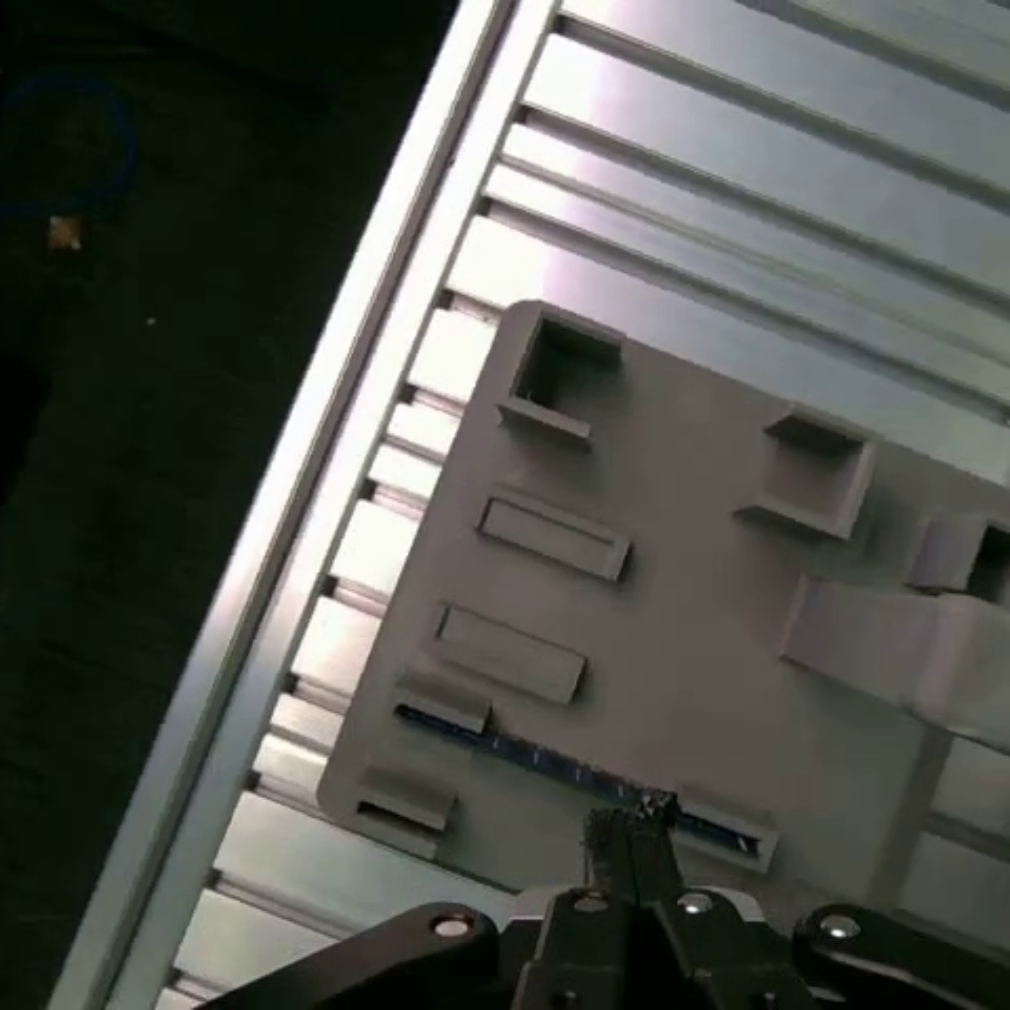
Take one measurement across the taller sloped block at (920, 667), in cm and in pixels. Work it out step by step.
Real size ≈ 2.7 cm
Edges: (904, 708), (951, 596)
Apparent size = √((951 − 904)² + (708 − 596)²) = 121 px
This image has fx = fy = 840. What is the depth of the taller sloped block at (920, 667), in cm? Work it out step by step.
Distance from the camera = focal length × real size / apparent size = 840 × 2.7 / 121 = 18.7 cm
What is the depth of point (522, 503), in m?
0.301
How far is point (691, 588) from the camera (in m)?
0.312
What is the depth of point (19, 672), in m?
1.101
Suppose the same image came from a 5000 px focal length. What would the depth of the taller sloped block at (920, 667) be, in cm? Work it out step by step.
Distance from the camera = focal length × real size / apparent size = 5000 × 2.7 / 121 = 111.6 cm
